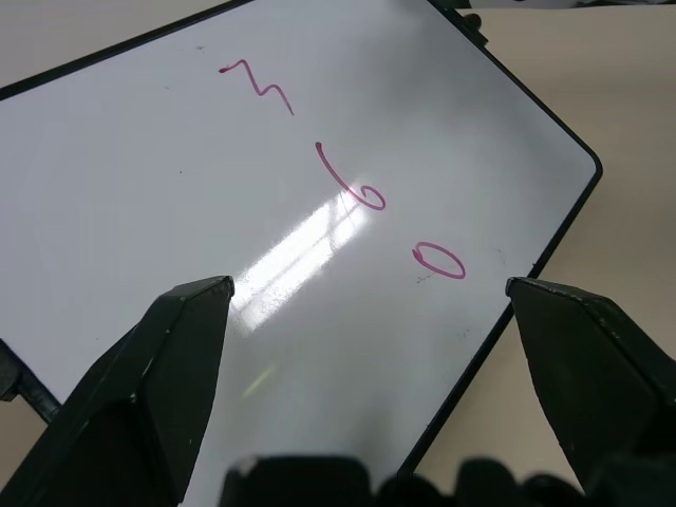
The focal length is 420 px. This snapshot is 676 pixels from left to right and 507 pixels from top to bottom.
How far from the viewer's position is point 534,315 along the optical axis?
9.4 cm

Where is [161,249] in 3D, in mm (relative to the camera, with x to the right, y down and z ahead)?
(-63, -3, 147)

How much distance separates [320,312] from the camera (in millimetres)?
157

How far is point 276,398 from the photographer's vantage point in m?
0.137

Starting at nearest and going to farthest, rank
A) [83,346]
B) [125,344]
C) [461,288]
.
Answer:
[125,344] → [83,346] → [461,288]

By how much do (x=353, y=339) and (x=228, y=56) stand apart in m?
0.147

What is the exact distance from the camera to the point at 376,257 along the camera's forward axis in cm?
17.8

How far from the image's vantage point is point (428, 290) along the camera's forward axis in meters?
0.176

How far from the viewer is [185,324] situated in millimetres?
73

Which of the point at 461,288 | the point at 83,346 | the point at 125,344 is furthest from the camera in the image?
the point at 461,288

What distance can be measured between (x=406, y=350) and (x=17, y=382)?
12.2cm

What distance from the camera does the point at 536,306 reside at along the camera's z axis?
9.3 cm

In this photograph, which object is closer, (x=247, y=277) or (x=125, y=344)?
(x=125, y=344)

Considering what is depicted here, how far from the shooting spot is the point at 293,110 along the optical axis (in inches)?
7.80

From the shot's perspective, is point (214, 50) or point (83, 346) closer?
point (83, 346)

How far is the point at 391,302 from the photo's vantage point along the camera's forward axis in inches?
6.64

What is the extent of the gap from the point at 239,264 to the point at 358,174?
0.242ft

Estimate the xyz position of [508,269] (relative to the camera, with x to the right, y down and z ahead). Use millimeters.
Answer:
(78, 5, 192)

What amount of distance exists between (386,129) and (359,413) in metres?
0.139

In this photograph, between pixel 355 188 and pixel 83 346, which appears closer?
pixel 83 346

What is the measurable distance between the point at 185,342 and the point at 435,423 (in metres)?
0.105

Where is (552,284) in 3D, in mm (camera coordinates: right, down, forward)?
(49, 6, 95)

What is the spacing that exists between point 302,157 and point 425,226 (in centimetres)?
6.4
